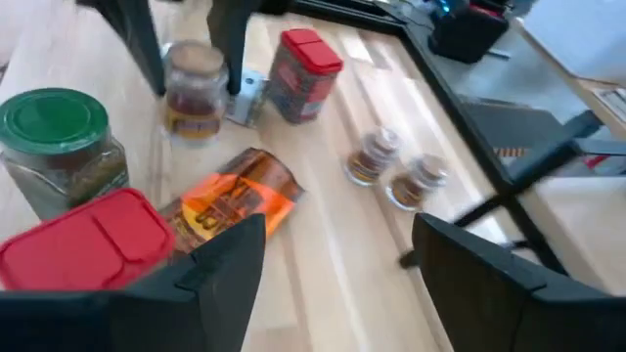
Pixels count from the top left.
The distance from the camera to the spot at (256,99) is 31 cm.
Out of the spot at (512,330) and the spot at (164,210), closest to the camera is the spot at (512,330).
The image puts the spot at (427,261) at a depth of 10 cm.
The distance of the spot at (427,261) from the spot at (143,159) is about 26 cm.
